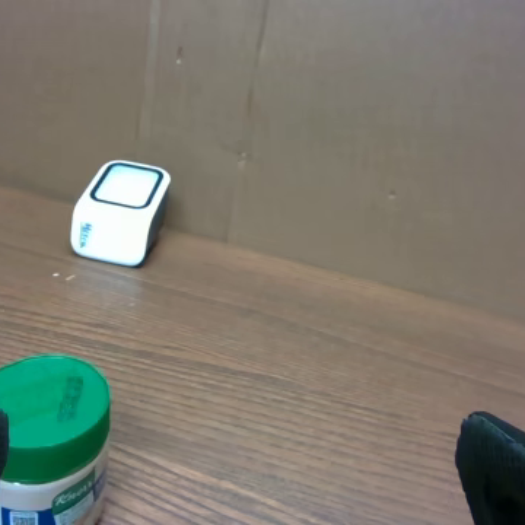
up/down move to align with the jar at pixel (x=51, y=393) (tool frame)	down: 0.088m
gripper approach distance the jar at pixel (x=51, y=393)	0.116m
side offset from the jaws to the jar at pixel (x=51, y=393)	left: 0.092m
